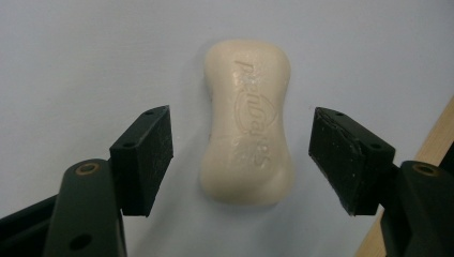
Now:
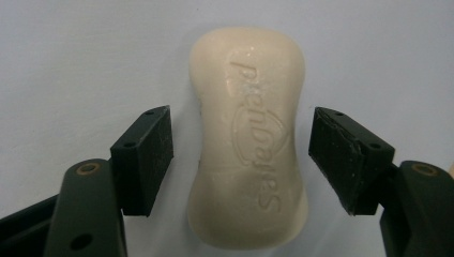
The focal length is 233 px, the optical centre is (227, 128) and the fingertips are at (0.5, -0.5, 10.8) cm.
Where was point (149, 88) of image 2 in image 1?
[171, 85]
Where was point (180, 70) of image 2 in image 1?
[196, 72]
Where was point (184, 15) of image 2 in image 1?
[200, 32]
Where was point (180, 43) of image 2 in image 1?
[196, 52]
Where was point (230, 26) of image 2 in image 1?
[235, 40]
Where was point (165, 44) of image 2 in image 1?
[185, 52]
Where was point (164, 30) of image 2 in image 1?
[184, 42]
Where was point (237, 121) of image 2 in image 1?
[239, 102]
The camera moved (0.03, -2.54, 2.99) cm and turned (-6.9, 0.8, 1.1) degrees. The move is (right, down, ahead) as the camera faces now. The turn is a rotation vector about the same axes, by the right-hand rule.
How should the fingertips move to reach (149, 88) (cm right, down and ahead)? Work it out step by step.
In image 1: (171, 85)
Lens distortion: small
With the camera's turn undone = (171, 85) rotated by (6.9, -0.8, -1.1) degrees = (165, 56)
Shift in y = 56 - 88 = -32 px
Pixels from centre = 56 - 128 = -72 px
Depth = (focal length · move down - pixels from centre · move ahead) / shift = (233 · (-2.54) - (-72) · 2.99) / (-32) = (-591.82 - (-215.28)) / (-32) = -376.54 / (-32) = 11.8 cm
Right of the camera = (x - centre x) · depth / focal length = (149 - 227) · 11.8 / 233 = -4.0 cm
Down from the camera = (y - centre y) · depth / focal length = (88 - 128) · 11.8 / 233 = -2.0 cm
From the fingertips = (right, down, depth) - fingertips = (-4.0, -2.0, 11.8) - (0.5, -0.5, 10.8) = (-4.5, -1.5, 1.0) cm
Would closing now pinch that exact spot? maybe
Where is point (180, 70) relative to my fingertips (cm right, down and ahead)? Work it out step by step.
In image 1: (196, 72)
Lens distortion: small
With the camera's turn undone = (196, 72) rotated by (6.9, -0.8, -1.1) degrees = (190, 42)
Shift in y = 42 - 70 = -28 px
Pixels from centre = 42 - 128 = -86 px
Depth = (focal length · move down - pixels from centre · move ahead) / shift = (233 · (-2.54) - (-86) · 2.99) / (-28) = (-591.82 - (-257.14)) / (-28) = -334.68 / (-28) = 12.0 cm
Right of the camera = (x - centre x) · depth / focal length = (180 - 227) · 12.0 / 233 = -2.4 cm
Down from the camera = (y - centre y) · depth / focal length = (70 - 128) · 12.0 / 233 = -3.0 cm
From the fingertips = (right, down, depth) - fingertips = (-2.4, -3.0, 12.0) - (0.5, -0.5, 10.8) = (-2.9, -2.5, 1.2) cm
Would closing now pinch that exact spot? no
